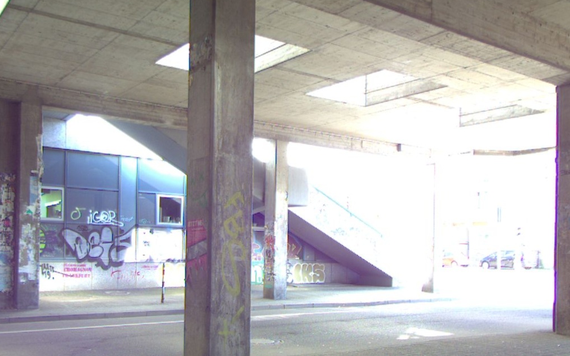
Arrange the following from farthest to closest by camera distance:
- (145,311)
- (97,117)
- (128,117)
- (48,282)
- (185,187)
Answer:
1. (97,117)
2. (48,282)
3. (128,117)
4. (145,311)
5. (185,187)

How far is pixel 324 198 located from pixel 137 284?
710 cm

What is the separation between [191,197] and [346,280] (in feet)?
54.1

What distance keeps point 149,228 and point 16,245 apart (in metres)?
6.17

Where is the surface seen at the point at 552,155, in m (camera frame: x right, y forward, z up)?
(4.49, 10.27, 0.33)

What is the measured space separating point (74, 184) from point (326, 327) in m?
9.55

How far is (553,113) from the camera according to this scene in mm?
10321

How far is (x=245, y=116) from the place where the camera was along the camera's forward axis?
18.2 feet

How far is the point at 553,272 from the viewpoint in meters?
9.89

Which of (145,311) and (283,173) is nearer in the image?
(145,311)

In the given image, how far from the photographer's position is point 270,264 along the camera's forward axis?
1583cm

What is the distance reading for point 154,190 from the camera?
17622 mm

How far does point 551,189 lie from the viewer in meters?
10.2

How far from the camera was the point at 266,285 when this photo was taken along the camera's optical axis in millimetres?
15868

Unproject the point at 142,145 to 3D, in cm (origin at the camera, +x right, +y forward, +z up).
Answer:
(-458, 1750, 100)

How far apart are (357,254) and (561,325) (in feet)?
37.0

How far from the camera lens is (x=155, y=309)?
12.2 metres

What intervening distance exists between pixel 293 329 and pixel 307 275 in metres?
12.0

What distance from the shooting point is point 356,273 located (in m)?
22.9

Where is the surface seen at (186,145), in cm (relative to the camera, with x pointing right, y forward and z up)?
(-98, 545, 31)

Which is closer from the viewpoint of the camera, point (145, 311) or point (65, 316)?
point (65, 316)

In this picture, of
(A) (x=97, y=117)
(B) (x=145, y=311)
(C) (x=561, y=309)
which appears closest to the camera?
(C) (x=561, y=309)

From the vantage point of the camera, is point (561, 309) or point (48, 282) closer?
point (561, 309)
